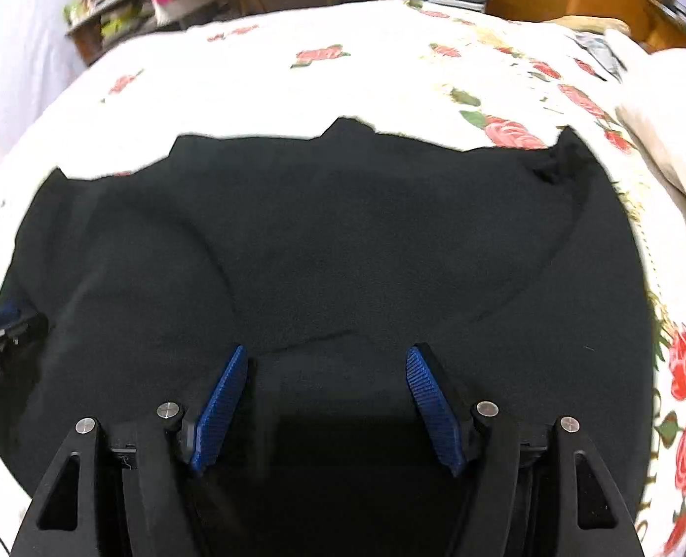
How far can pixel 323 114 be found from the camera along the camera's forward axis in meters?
0.314

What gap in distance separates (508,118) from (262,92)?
32.8cm

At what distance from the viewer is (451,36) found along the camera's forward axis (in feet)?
1.469

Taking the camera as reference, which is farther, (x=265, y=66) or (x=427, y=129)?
(x=265, y=66)

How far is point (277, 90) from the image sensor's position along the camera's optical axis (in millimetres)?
348

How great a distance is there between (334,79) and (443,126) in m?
0.171

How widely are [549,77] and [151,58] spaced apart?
0.923 m

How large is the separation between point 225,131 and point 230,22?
0.636 m

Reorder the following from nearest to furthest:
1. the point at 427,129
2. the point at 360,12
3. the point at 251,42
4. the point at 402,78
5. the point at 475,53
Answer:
the point at 427,129 < the point at 402,78 < the point at 475,53 < the point at 251,42 < the point at 360,12

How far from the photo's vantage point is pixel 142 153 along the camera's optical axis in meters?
0.313

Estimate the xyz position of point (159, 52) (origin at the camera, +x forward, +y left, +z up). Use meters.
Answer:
(0.534, 0.482, 0.610)

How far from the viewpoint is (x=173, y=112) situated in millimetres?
352

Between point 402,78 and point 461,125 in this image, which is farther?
point 402,78

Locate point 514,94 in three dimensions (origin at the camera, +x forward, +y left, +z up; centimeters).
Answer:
(33.8, -26.1, 27.0)

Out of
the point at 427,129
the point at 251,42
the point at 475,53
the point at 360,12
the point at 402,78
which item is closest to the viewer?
the point at 427,129

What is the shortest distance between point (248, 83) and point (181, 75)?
202 mm

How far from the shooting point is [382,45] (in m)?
0.416

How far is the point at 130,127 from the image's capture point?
1.158ft

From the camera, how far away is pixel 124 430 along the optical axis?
59 mm

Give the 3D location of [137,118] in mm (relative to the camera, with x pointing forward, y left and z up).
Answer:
(363, 332, 264)

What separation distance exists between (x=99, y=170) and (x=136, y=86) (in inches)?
11.65

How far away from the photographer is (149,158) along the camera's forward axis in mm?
305

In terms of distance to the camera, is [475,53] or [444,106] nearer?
[444,106]
